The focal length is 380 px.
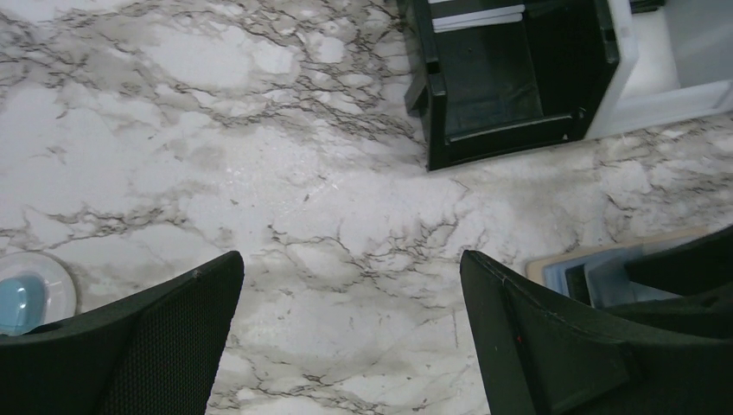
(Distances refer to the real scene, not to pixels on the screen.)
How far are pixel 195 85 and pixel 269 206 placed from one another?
0.109 meters

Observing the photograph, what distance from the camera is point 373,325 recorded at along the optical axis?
0.295 metres

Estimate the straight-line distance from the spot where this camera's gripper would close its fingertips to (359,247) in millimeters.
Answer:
145

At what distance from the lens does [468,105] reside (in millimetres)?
297

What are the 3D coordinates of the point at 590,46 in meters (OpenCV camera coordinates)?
(0.142, -0.106, 0.238)

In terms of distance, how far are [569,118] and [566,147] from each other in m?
0.053

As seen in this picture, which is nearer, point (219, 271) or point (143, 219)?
point (219, 271)

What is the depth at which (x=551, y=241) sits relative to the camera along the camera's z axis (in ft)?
0.999

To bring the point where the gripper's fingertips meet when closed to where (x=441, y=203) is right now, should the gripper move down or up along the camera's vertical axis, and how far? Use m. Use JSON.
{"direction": "up", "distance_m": 0.025}

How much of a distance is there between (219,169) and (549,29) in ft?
0.885

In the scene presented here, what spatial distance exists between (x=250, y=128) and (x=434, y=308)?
20.2 centimetres

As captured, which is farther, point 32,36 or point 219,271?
point 32,36

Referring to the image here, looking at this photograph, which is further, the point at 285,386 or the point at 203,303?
the point at 285,386

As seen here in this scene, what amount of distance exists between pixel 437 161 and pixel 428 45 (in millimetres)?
77

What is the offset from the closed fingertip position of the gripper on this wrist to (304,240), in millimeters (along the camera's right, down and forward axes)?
(-43, 4, 142)

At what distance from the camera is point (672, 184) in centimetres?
31.1

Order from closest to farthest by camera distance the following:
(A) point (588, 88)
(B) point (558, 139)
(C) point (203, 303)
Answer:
1. (C) point (203, 303)
2. (A) point (588, 88)
3. (B) point (558, 139)

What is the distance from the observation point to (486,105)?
0.298m

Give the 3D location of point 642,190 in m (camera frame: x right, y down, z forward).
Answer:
(0.228, -0.018, 0.310)

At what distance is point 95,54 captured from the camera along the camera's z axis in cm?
28.2

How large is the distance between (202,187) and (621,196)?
0.338 m

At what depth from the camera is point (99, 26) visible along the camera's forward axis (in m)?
0.282

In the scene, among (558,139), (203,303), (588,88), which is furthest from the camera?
(558,139)

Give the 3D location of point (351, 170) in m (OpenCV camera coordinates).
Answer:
(-0.015, -0.032, 0.294)

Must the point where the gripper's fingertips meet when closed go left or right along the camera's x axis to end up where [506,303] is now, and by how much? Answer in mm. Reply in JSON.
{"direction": "right", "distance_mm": 45}

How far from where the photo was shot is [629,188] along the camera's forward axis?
12.17 inches

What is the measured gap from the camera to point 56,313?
0.276m
